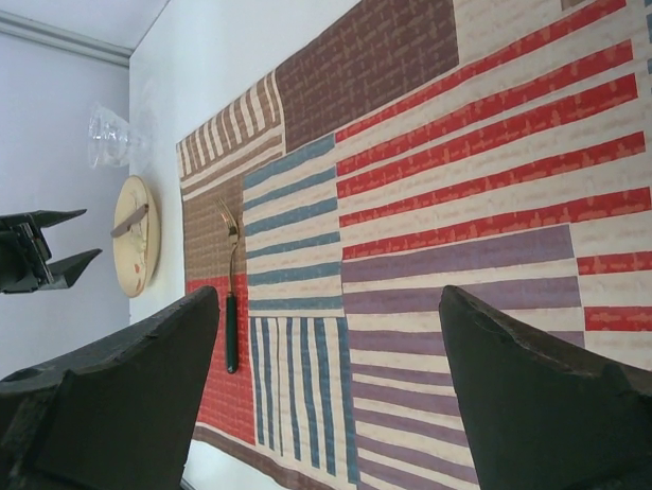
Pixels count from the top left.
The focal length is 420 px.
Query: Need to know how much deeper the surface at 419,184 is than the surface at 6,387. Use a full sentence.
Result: The offset in depth of the surface at 419,184 relative to the surface at 6,387 is 20.6 cm.
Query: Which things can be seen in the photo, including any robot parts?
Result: The photo shows a fork, a patchwork cloth, a plate with a knife-like object on it, a clear plastic or glass item, and black robot gripper parts.
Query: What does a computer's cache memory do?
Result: Cache memory keeps frequently used data close to the processor so that it can be reached quickly.
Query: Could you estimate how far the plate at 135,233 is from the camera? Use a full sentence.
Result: Along the camera's viewing axis, the plate at 135,233 is 71.3 cm out.
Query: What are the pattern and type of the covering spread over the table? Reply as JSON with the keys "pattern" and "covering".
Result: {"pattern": "striped patchwork", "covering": "cloth"}
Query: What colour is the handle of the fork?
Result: The fork's handle is dark green.
